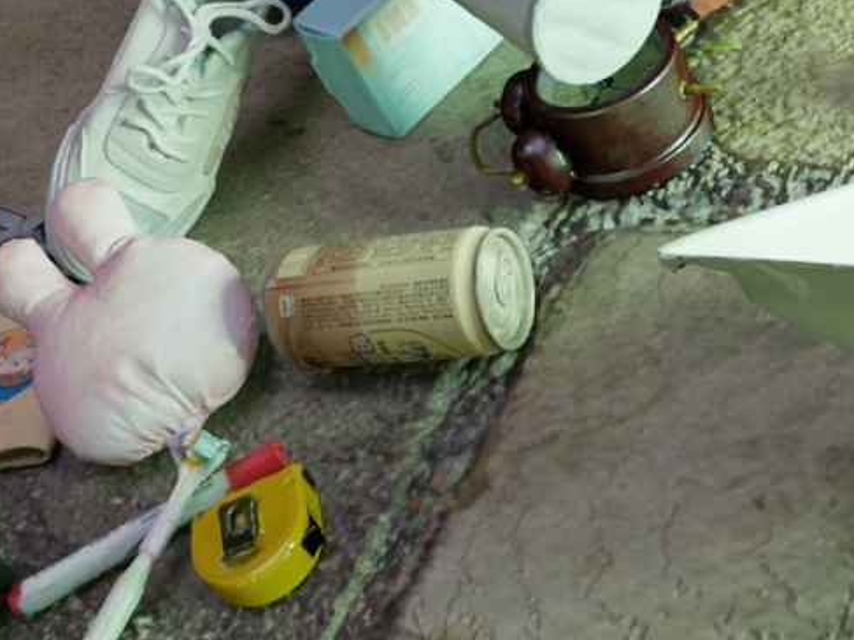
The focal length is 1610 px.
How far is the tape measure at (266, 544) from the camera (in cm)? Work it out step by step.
Edge pixels: (195, 570), (322, 509)
True size across the line of sight ~ 6.1 cm
Apparent size = sqrt((322 - 195)**2 + (570 - 509)**2) = 141 px
Depth = focal length * true size / apparent size = 1610 * 6.1 / 141 = 69.7 cm
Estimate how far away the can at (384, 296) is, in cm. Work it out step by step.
Edge pixels: (264, 318), (536, 287)
True size across the line of sight ~ 12.5 cm
Apparent size = sqrt((536 - 264)**2 + (318 - 287)**2) = 274 px
Depth = focal length * true size / apparent size = 1610 * 12.5 / 274 = 73.4 cm
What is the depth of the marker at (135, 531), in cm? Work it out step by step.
Edge pixels: (8, 609), (285, 450)
True size across the line of sight ~ 14.7 cm
Apparent size = sqrt((285 - 8)**2 + (609 - 450)**2) = 319 px
Depth = focal length * true size / apparent size = 1610 * 14.7 / 319 = 74.2 cm
